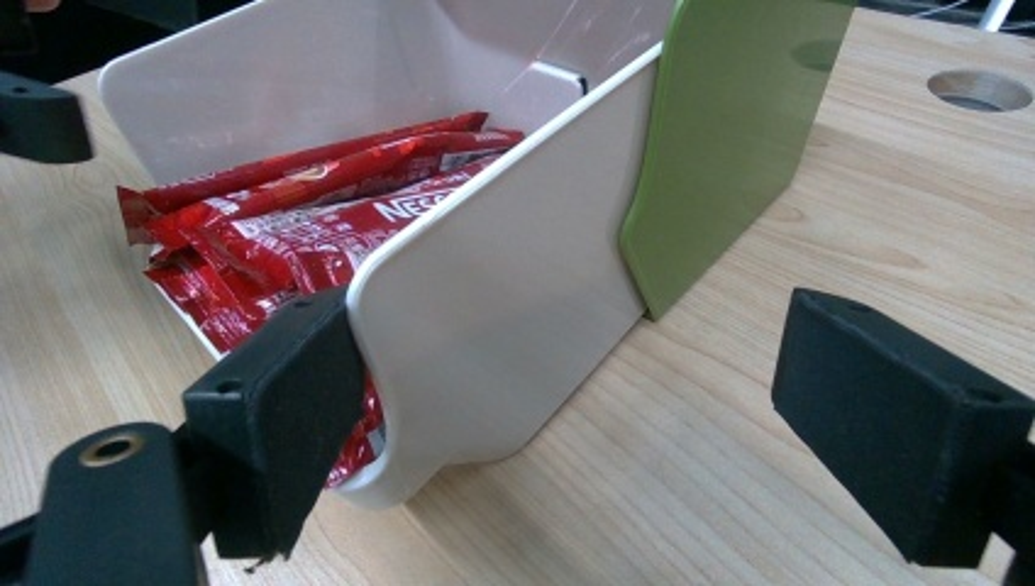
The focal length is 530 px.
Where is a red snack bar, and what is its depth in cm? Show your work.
Pixel: (386, 167)
Edges: (152, 236), (511, 131)
Span in pixels = √((511 − 152)² + (236 − 131)²) = 374 px
Actual span ≈ 14.1 cm
Distance from the camera = focal length × actual span ÷ span in pixels = 530 × 14.1 ÷ 374 = 20.0 cm
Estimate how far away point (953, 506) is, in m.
0.065
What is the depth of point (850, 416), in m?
0.080
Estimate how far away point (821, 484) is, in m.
0.166
